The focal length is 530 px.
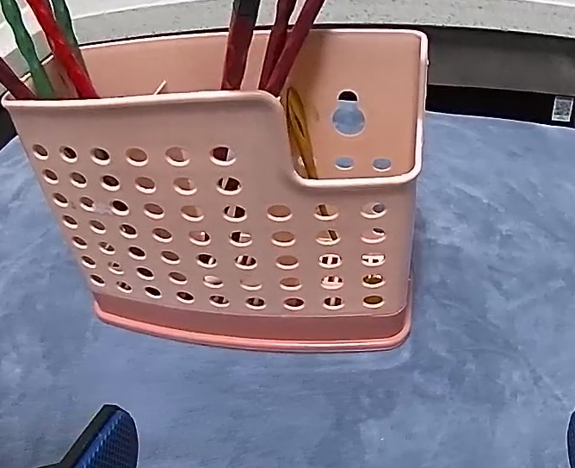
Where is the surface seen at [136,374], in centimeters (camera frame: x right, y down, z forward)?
(-8.3, 7.4, 27.5)

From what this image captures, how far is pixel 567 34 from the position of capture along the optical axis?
1.660 feet

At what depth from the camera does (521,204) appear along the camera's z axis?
34.1 cm

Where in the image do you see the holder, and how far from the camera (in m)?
(229,218), 0.225 m

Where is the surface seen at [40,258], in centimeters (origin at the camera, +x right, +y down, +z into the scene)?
(-17.8, 1.6, 35.3)

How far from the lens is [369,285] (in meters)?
0.245

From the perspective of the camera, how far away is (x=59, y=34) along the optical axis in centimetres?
23.8

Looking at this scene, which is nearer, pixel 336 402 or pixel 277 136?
pixel 277 136

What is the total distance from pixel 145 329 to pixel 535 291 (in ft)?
0.740

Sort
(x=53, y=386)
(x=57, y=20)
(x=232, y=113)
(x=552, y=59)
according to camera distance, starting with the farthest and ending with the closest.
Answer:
(x=552, y=59) → (x=53, y=386) → (x=57, y=20) → (x=232, y=113)

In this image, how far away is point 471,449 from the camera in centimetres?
22.0

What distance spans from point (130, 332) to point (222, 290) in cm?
7.7

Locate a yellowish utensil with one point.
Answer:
(301, 136)

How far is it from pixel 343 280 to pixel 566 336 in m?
0.130

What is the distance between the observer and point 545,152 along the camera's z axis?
38.5cm

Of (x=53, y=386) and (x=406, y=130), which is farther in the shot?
(x=53, y=386)

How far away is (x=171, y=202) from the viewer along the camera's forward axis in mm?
225

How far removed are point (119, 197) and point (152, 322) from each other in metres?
0.089

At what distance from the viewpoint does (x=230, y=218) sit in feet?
0.739
